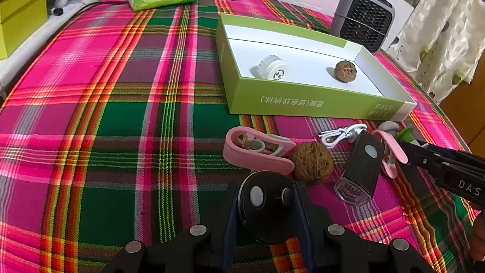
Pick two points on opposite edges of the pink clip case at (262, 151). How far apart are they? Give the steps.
Real span ≈ 4.1 cm
Endpoints: (224, 142), (284, 157)
Span in the image = √((284 − 224)² + (157 − 142)²) = 62 px
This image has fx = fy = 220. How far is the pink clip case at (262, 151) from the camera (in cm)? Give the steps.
Depth = focal length × real span ÷ span in the image = 220 × 4.1 ÷ 62 = 14.5 cm
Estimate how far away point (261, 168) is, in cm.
14.0
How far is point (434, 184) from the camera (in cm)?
19.5
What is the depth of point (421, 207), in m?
0.164
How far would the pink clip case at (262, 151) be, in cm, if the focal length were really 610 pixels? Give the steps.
Depth = focal length × real span ÷ span in the image = 610 × 4.1 ÷ 62 = 40.3 cm
